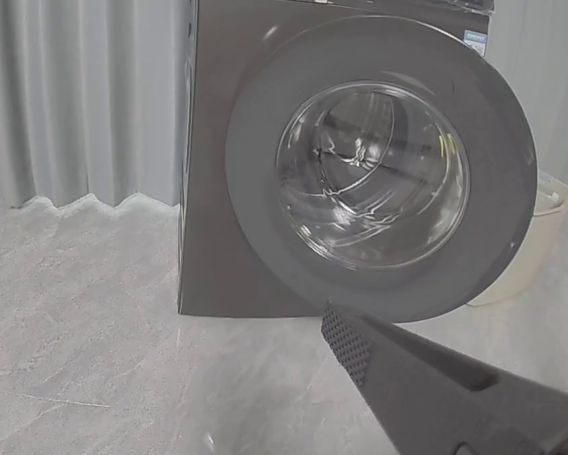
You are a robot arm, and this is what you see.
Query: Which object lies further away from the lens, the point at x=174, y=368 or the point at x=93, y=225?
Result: The point at x=93, y=225.
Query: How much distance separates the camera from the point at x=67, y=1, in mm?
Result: 745 mm.
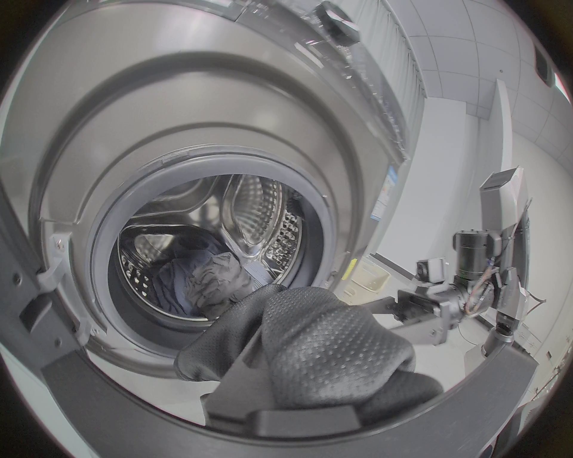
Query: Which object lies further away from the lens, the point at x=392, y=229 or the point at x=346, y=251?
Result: The point at x=392, y=229.
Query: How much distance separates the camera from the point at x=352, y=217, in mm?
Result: 247 mm.
